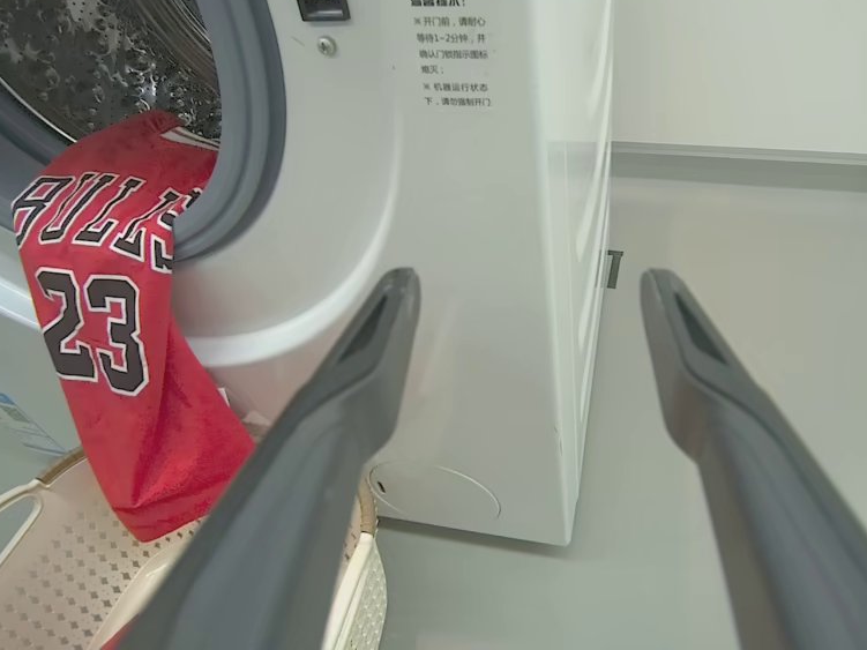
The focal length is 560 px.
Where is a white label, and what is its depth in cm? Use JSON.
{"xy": [454, 19], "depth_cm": 21.7}
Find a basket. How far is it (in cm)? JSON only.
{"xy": [74, 576], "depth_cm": 44.4}
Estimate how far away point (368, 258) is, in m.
0.312
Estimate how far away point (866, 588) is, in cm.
5.7
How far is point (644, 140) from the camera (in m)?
0.895
